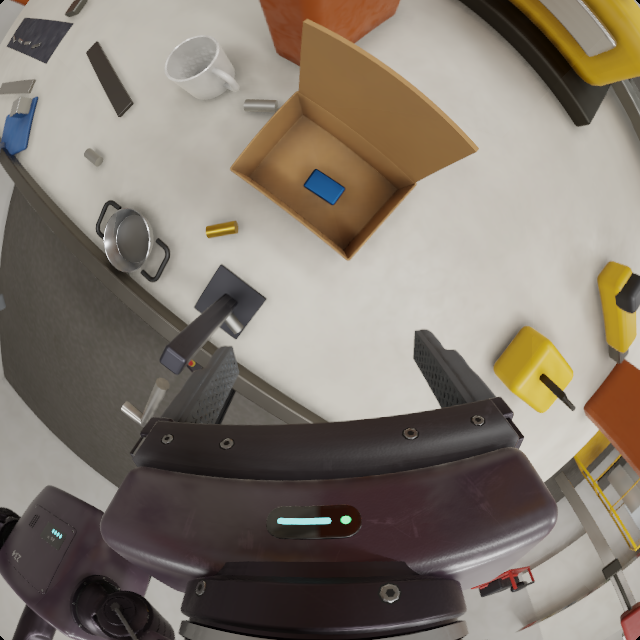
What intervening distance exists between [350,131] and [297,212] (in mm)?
153

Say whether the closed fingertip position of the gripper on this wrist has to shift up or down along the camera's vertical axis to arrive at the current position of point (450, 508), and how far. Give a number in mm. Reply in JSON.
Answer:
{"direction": "down", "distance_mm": 18}

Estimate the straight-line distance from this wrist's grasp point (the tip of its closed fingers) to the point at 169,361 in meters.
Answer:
0.197

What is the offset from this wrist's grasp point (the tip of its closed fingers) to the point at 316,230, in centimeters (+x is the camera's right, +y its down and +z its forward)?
(-0.7, -14.7, 20.6)

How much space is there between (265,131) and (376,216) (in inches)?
7.91

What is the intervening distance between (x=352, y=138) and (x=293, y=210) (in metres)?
0.144

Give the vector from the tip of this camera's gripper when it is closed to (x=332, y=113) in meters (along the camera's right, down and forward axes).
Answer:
(0.013, -0.275, 0.104)

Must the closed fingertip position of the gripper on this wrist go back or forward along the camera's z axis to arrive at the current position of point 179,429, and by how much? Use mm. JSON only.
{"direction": "back", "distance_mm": 90}

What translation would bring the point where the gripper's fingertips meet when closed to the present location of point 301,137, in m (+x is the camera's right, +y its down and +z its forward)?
(-0.031, -0.303, 0.191)

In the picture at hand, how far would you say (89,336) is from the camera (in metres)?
1.512

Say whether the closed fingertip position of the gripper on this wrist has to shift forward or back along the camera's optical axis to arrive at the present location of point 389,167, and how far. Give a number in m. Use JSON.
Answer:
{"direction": "forward", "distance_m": 0.154}

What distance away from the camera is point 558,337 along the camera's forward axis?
1.562 feet

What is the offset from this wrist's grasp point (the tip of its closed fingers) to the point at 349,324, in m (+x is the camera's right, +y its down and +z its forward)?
(0.049, -0.012, 0.308)

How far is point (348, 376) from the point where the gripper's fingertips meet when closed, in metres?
0.363

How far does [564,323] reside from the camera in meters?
0.463

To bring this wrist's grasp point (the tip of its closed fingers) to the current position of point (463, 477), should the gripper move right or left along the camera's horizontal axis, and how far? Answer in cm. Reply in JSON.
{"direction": "right", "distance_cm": 3.0}

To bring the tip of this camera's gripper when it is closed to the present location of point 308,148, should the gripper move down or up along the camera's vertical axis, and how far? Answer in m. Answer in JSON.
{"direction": "up", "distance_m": 0.285}

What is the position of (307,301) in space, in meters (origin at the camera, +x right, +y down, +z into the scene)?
(-0.021, -0.031, 0.457)

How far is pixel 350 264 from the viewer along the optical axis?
0.432 meters

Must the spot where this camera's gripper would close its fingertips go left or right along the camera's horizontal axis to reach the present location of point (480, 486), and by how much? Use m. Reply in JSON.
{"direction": "right", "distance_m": 0.033}
